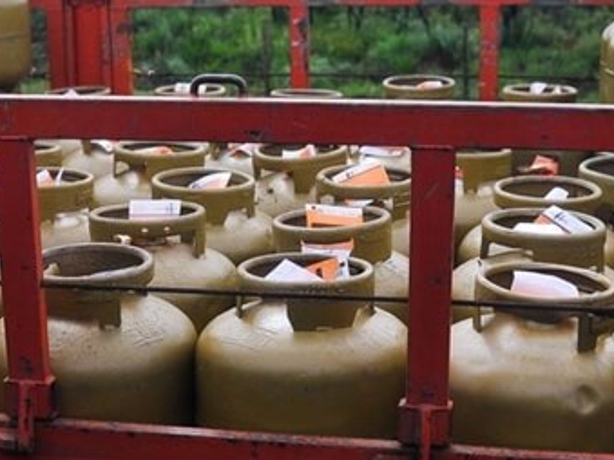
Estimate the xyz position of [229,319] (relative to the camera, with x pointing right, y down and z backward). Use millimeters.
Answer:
(-175, 202, -3012)

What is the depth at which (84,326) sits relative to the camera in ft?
9.78

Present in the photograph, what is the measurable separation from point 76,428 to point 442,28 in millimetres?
15619

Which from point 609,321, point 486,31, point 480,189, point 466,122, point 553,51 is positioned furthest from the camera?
point 553,51

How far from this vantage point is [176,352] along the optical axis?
301cm

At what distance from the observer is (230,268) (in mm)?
3578

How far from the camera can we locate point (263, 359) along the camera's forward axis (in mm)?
2876

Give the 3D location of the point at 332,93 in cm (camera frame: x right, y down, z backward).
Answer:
(10, -59, -582)

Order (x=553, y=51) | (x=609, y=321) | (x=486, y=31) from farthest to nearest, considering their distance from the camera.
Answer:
(x=553, y=51) > (x=486, y=31) > (x=609, y=321)

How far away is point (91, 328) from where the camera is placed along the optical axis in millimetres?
2974

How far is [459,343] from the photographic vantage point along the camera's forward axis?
2.97 m

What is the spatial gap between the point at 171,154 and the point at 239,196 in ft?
2.11

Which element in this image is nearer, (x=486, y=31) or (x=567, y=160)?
(x=567, y=160)

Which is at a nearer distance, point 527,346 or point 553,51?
point 527,346

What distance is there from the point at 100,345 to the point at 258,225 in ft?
3.98

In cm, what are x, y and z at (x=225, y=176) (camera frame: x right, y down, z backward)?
(-25, -16, -411)

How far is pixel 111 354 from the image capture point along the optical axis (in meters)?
2.93

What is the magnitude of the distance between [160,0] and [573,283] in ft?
13.2

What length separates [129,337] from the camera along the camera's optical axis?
2.97 metres

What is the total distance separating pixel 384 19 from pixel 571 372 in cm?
1607

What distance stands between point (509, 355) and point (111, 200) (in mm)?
2082

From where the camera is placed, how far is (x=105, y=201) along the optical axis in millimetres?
4603

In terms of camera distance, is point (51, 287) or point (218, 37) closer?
point (51, 287)
